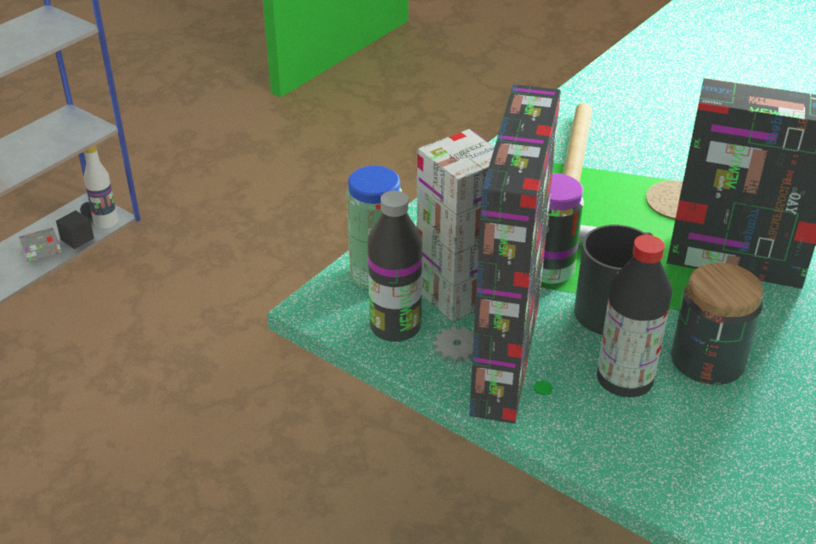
the box located at x=451, y=219 distance from lens - 1.2 m
the bottle located at x=394, y=271 distance from viewpoint - 1.2 m
3D distance between the box located at x=451, y=219 and the coin located at x=543, y=388 - 0.2 m
lens-to-coin located at x=543, y=388 distance - 1.2 m
closer to viewer point x=467, y=322 vs point x=441, y=453 - point x=467, y=322
